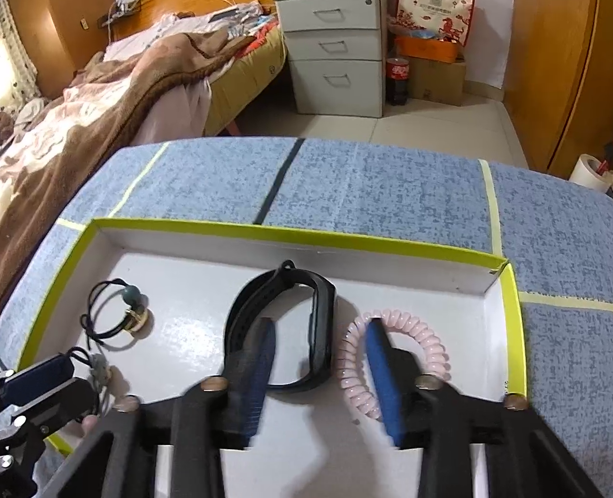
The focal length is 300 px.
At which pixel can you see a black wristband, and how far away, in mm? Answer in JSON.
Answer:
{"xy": [316, 315], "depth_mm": 132}

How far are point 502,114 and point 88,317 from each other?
5.397 ft

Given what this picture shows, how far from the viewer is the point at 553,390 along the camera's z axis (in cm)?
10.1

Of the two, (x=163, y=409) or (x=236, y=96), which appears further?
(x=236, y=96)

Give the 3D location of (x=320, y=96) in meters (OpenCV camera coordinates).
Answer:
(0.054, -0.652, 1.150)

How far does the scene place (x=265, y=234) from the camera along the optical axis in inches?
5.98

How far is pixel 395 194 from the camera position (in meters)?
0.190

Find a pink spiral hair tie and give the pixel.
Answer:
[422, 329]

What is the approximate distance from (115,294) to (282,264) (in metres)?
0.131

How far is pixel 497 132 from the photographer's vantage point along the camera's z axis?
1.042 m

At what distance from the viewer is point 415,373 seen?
0.083 m

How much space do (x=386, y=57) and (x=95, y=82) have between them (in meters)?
1.359

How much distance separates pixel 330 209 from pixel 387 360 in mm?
119

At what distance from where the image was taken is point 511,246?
0.507 ft

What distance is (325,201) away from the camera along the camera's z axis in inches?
7.72

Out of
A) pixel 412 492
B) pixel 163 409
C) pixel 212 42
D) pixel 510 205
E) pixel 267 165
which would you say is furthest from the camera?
pixel 212 42

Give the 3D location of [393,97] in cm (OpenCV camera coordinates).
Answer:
(38.7, -69.0, 118.5)

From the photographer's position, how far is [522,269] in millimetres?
144

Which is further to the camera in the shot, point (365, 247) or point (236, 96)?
point (236, 96)
